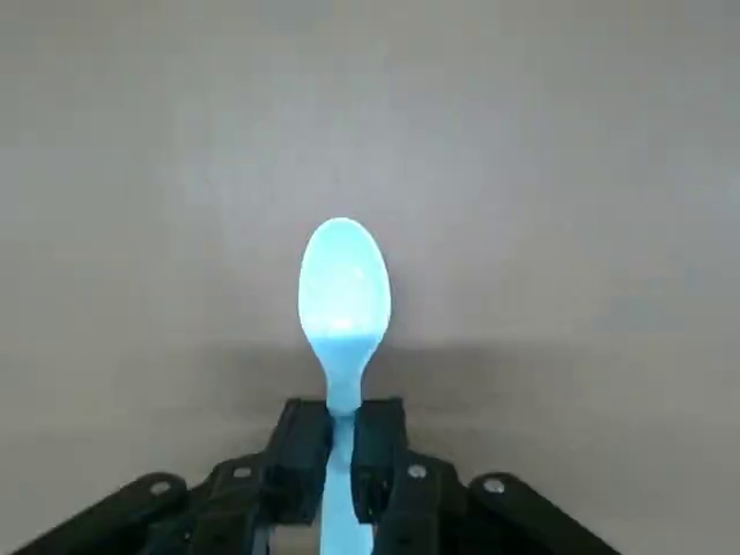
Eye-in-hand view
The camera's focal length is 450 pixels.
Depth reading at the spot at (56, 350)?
Roughly 211 mm.
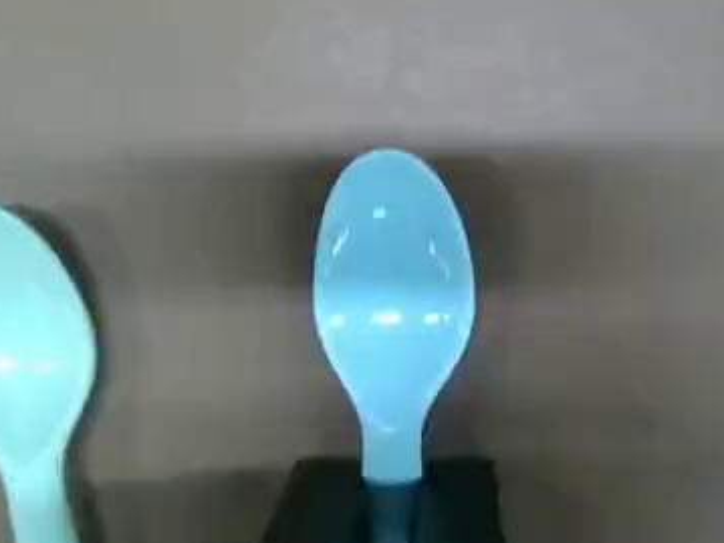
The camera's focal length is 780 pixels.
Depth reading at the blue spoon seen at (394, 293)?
Roughly 147 mm.
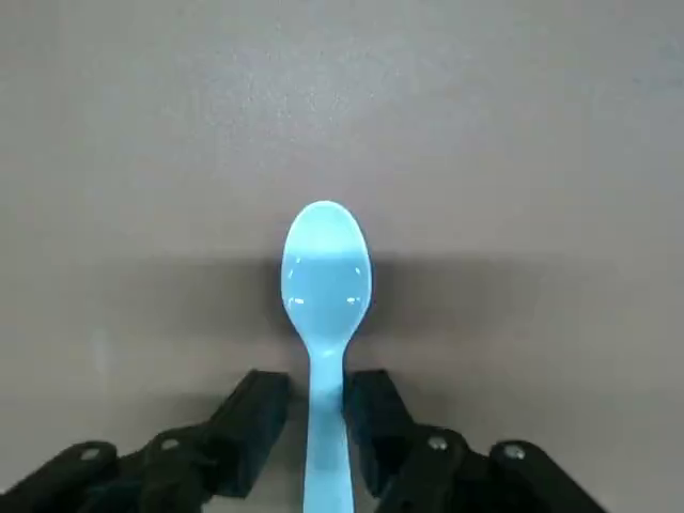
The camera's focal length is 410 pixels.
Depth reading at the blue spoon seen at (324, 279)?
Roughly 145 mm.
